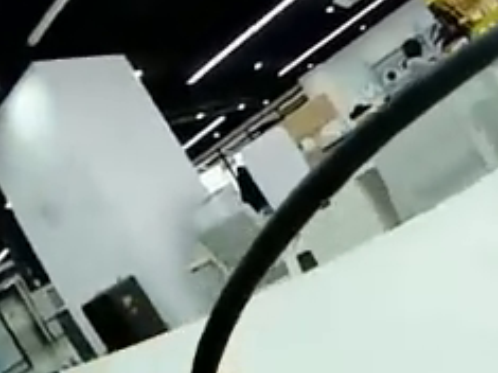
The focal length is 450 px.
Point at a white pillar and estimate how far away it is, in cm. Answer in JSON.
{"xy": [104, 189], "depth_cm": 287.6}
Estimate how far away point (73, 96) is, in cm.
309.8
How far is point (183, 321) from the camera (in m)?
2.780
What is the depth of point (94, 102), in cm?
321.7
